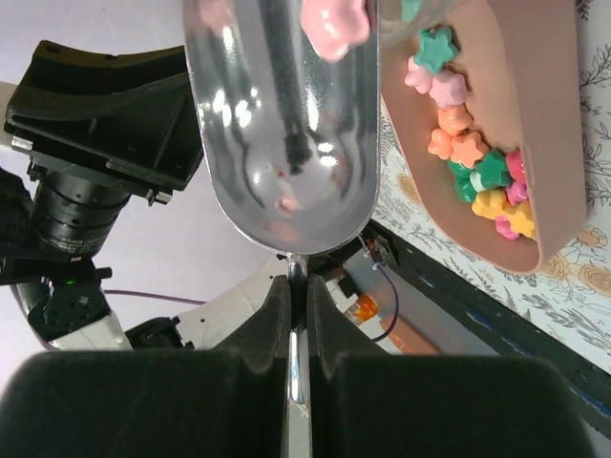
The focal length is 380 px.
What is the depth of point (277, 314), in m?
0.10
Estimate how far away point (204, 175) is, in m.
0.80
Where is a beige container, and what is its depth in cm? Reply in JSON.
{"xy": [516, 59], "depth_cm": 14.3}
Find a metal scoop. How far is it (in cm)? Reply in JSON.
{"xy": [289, 116], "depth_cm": 11.6}
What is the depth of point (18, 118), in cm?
19.4
